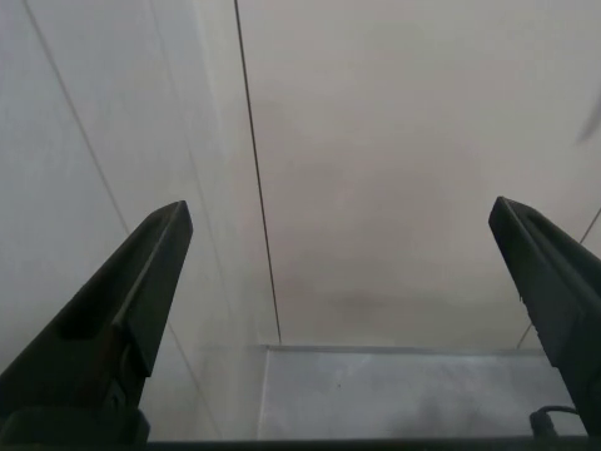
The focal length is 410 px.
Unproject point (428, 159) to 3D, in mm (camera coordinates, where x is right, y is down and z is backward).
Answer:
(145, -74, -454)

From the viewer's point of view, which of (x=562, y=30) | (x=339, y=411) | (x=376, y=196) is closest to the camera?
(x=562, y=30)

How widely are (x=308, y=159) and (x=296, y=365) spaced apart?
438 mm

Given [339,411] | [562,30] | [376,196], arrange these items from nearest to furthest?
[562,30] < [376,196] < [339,411]

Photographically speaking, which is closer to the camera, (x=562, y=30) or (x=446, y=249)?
(x=562, y=30)

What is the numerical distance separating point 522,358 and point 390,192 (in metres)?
0.53

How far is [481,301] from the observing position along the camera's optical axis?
620 mm

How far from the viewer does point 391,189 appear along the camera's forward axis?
48.4 cm

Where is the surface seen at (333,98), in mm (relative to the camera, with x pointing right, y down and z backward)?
(34, -128, -412)

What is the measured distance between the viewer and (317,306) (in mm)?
634

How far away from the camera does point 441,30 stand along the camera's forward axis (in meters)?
0.36

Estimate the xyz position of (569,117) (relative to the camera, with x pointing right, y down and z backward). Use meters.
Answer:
(0.278, -0.112, -0.409)

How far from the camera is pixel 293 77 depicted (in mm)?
400

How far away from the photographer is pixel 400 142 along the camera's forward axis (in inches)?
17.36

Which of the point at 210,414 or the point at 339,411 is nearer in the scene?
the point at 210,414

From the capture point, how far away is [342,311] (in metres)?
0.64

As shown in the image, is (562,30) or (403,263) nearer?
(562,30)

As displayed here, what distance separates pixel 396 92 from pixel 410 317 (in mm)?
384

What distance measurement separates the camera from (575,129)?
1.369ft

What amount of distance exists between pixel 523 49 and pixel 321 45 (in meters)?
0.19

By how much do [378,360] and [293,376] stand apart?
0.534 ft

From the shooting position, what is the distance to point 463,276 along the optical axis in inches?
22.89

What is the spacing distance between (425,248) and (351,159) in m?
0.18
